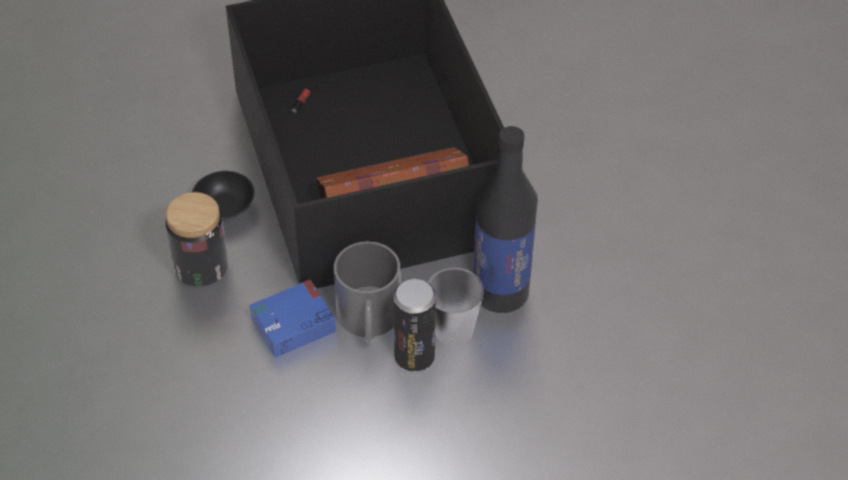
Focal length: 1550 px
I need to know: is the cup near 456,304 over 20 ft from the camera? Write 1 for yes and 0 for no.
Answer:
0
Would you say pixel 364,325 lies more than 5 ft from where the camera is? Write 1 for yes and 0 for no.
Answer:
1
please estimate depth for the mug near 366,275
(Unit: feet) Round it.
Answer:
7 ft
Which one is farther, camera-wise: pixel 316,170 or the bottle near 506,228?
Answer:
Pixel 316,170
